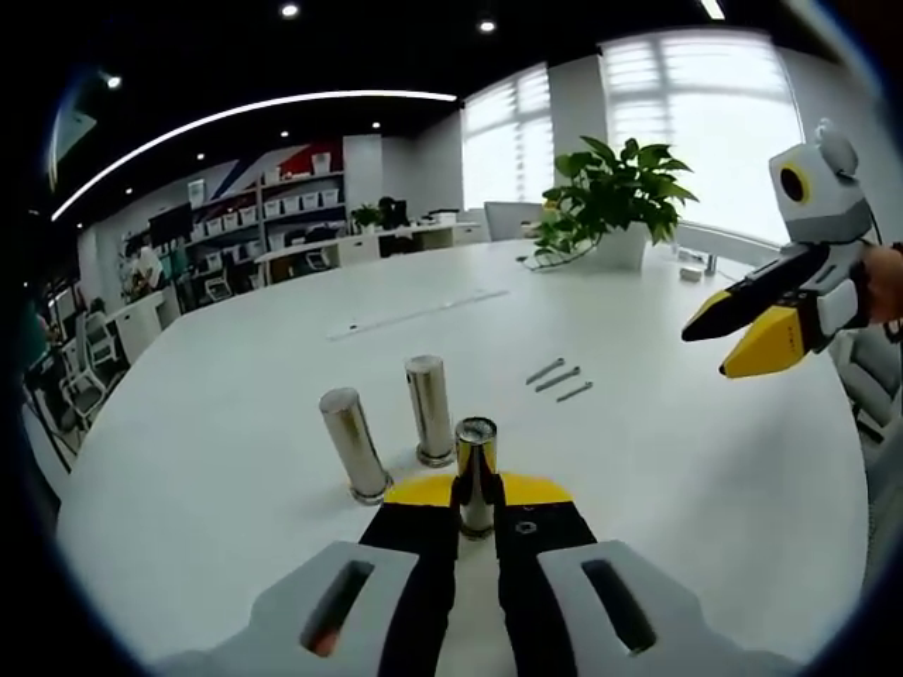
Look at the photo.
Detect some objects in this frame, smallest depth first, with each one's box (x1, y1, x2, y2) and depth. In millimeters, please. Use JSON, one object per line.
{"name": "green potted plant", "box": [535, 137, 697, 269], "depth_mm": 598}
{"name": "office chair", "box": [484, 202, 543, 241], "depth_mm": 1597}
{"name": "white storage bin", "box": [337, 236, 380, 267], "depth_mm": 2613}
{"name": "green potted plant", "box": [351, 203, 382, 230], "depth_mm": 3004}
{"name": "white storage bin", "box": [240, 206, 257, 226], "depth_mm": 3583}
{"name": "white storage bin", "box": [264, 200, 281, 219], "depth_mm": 3773}
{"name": "white storage bin", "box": [312, 152, 332, 175], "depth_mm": 4035}
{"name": "white storage bin", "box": [320, 189, 339, 207], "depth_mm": 4311}

